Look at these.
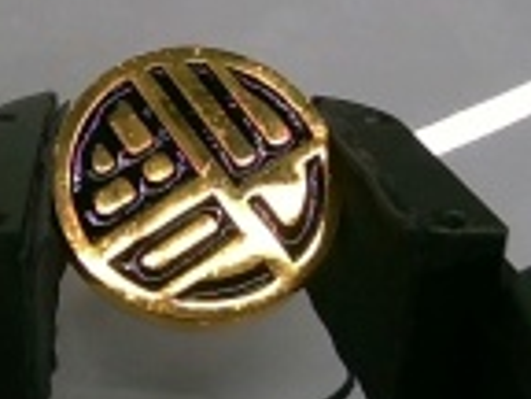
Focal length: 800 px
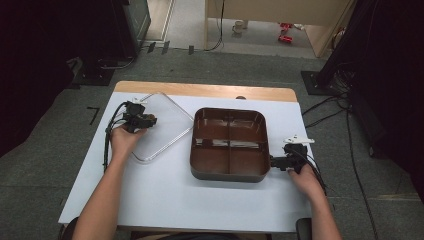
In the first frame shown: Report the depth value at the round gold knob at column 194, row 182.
8.6 centimetres.
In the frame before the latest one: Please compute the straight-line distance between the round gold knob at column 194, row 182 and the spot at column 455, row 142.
7.8 centimetres.
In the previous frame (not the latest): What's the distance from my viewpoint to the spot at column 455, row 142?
15.2 centimetres.
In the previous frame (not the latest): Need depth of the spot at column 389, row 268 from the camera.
8.1 centimetres.
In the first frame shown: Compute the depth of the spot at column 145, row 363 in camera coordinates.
12.9 centimetres.
